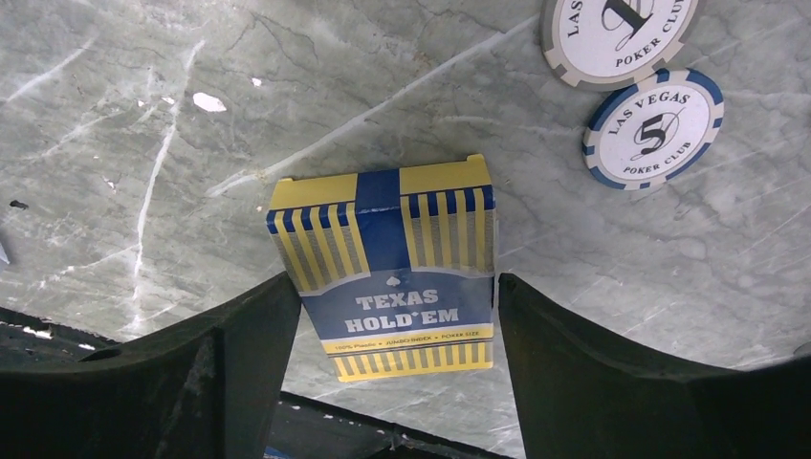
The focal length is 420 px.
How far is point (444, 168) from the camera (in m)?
0.125
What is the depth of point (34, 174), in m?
0.126
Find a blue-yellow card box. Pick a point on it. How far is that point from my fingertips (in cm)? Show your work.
Where the fingertips would meet: pixel (396, 279), depth ≈ 14.9 cm
Blue-yellow card box: pixel (383, 233), depth ≈ 12.1 cm
Forward = object depth - fingertip depth = 12.1 - 14.9 = -2.8 cm
Right of the fingertips ≈ -0.3 cm
Down from the fingertips ≈ -1.7 cm
Distance = sqrt(forward^2 + right^2 + down^2) = sqrt((-2.8)^2 + (-0.3)^2 + (-1.7)^2) = 3.3 cm
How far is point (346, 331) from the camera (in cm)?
15.0
